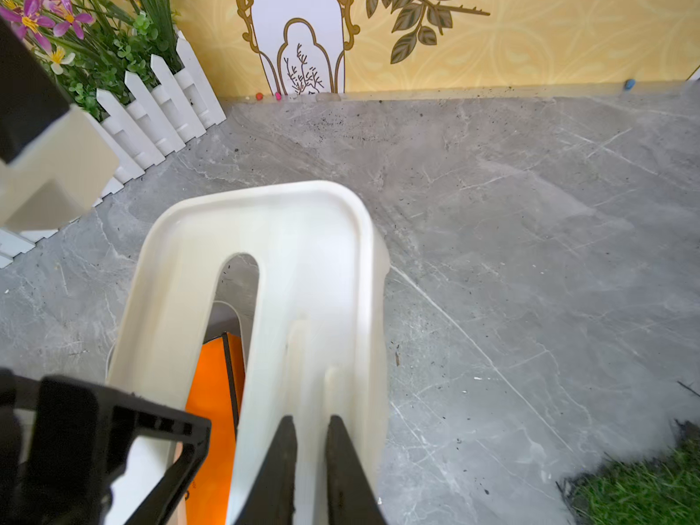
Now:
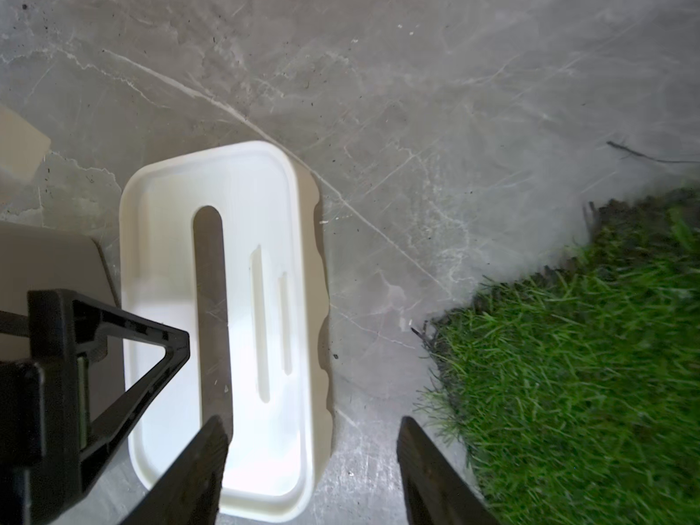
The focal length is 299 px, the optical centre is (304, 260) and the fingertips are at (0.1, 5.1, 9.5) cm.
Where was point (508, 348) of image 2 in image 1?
[637, 515]
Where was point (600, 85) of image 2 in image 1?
[667, 345]
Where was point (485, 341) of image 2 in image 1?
[617, 506]
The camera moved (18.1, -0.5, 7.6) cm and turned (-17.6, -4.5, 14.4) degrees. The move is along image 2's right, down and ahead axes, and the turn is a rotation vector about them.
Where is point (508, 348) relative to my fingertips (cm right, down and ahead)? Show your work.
Match in image 1: (637, 515)
Lens distortion: small
With the camera's turn undone = (637, 515) rotated by (17.6, 4.5, -14.4) degrees = (677, 321)
Shift in x = 677 − 508 = 169 px
Pixels from centre = 677 − 304 = 373 px
Depth = (focal length × move right − pixels from centre × move ahead) ÷ shift = (299 × 18.1 − 373 × 7.6) ÷ 169 = (5411.9 − 2834.8) ÷ 169 = 2577.1 ÷ 169 = 15.2 cm
Right of the camera ≈ 10.3 cm
Down from the camera ≈ 4.2 cm
From the fingertips = (right, down, depth) − fingertips = (10.3, 4.2, 15.2) − (0.1, 5.1, 9.5) = (10.2, -0.9, 5.7) cm
Is that point where the fingertips would close? no
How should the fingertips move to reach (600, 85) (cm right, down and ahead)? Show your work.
Match in image 1: (667, 345)
Lens distortion: small
With the camera's turn undone = (667, 345) rotated by (17.6, 4.5, -14.4) degrees = (734, 150)
Shift in x = 734 − 600 = 134 px
Pixels from centre = 734 − 304 = 430 px
Depth = (focal length × move right − pixels from centre × move ahead) ÷ shift = (299 × 18.1 − 430 × 7.6) ÷ 134 = (5411.9 − 3268) ÷ 134 = 2143.9 ÷ 134 = 16.0 cm
Right of the camera ≈ 15.8 cm
Down from the camera ≈ -8.8 cm
From the fingertips = (right, down, depth) − fingertips = (15.8, -8.8, 16.0) − (0.1, 5.1, 9.5) = (15.7, -13.9, 6.5) cm
Is that point where the fingertips would close? no
